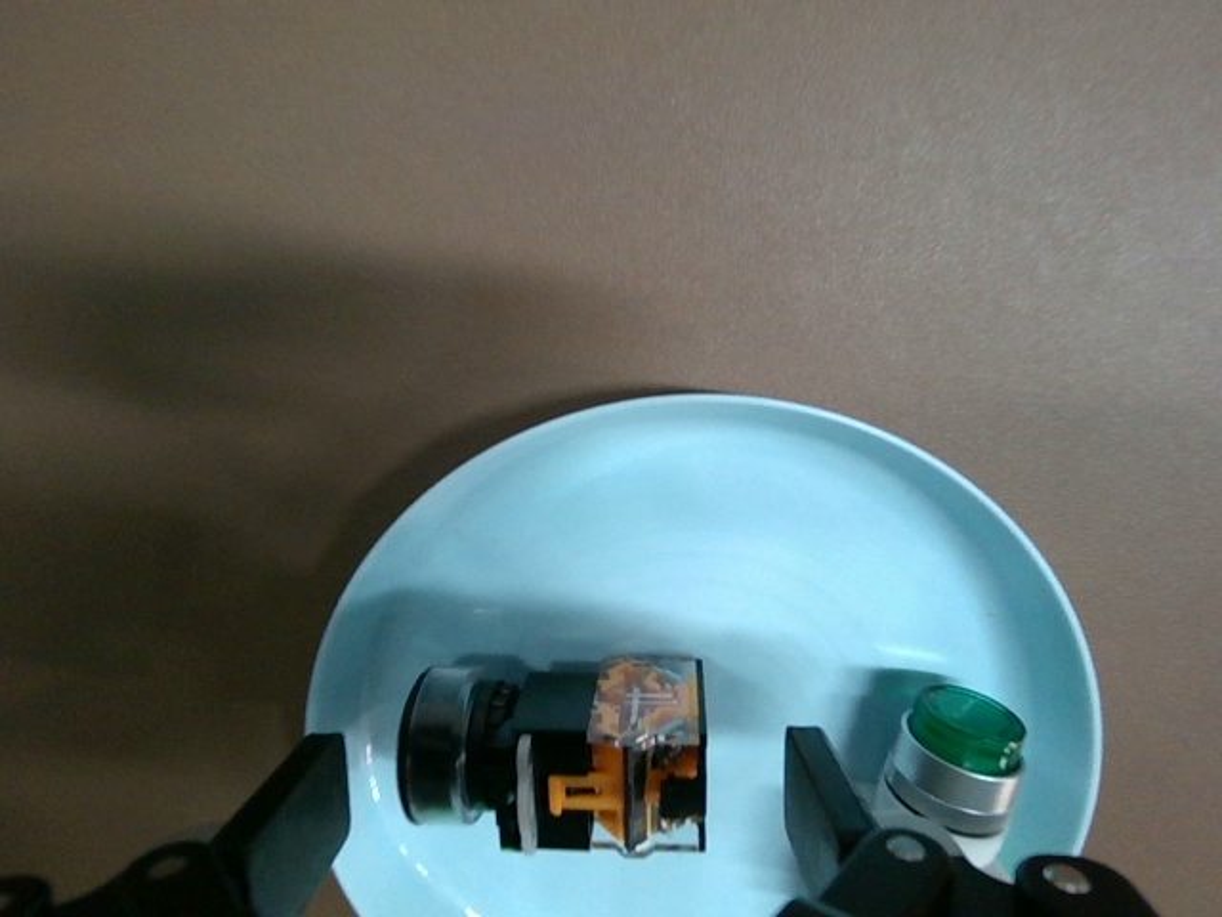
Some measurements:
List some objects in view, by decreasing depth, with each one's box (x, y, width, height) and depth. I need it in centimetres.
1. light blue plate: [307, 395, 795, 522]; 17.5 cm
2. green push button: [909, 686, 116, 92]; 16.1 cm

